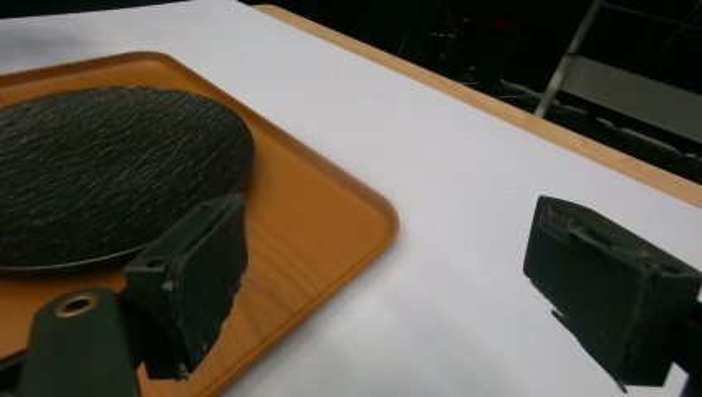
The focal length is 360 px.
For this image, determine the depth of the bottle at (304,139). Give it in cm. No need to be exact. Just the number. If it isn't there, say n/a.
n/a
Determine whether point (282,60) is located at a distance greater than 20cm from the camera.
yes
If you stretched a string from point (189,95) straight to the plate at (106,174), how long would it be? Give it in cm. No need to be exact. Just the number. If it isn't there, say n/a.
12
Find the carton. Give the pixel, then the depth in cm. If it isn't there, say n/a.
n/a
